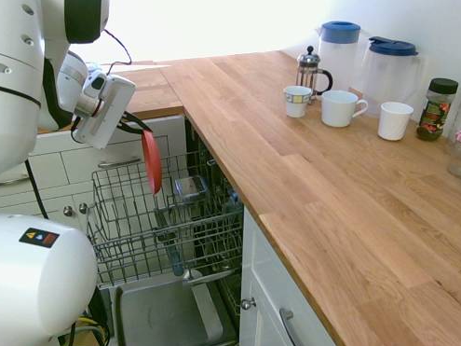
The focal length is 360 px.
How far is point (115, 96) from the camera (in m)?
0.94
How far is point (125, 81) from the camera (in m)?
0.93
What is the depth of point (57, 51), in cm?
62.3
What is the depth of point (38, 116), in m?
0.74
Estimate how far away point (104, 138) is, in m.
0.97
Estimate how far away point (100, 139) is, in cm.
96.2
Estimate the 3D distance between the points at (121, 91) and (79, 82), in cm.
15.3
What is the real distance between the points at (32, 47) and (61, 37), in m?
0.05
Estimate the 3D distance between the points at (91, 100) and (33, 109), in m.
0.18
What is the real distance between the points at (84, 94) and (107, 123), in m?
0.10
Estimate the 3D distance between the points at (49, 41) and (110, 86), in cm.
32.7
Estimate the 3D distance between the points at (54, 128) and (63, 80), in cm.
10.3
